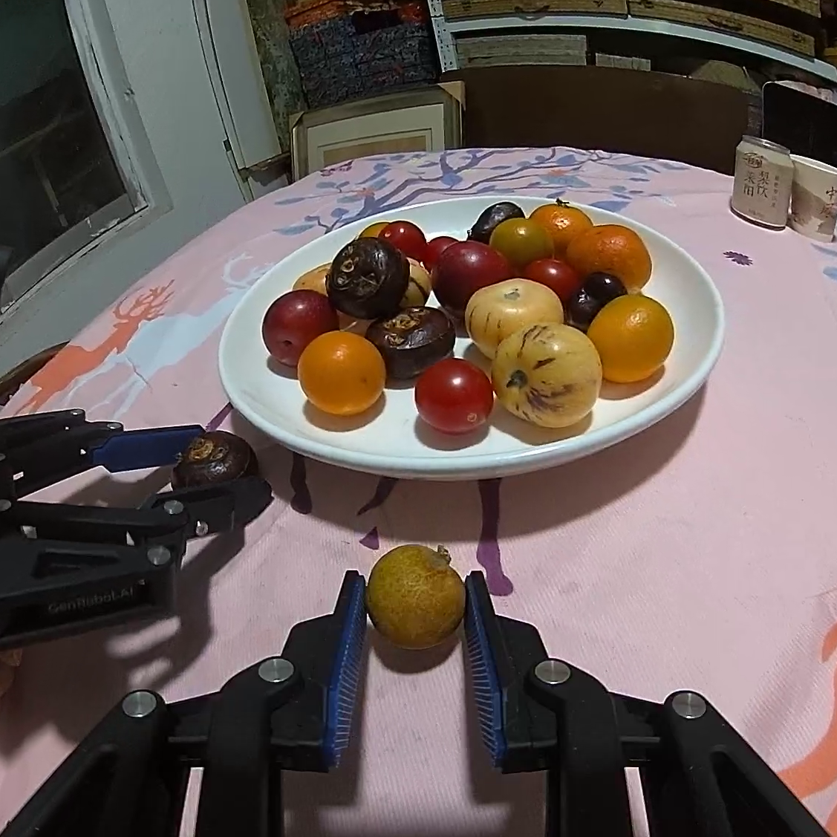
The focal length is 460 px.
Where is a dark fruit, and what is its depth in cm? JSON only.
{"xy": [369, 270], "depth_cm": 19.2}
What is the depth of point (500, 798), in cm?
10.0
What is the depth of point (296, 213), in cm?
45.9
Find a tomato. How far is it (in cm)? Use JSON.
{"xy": [451, 394], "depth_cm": 16.4}
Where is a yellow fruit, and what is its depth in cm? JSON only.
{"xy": [414, 588], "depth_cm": 11.4}
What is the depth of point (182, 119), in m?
0.983
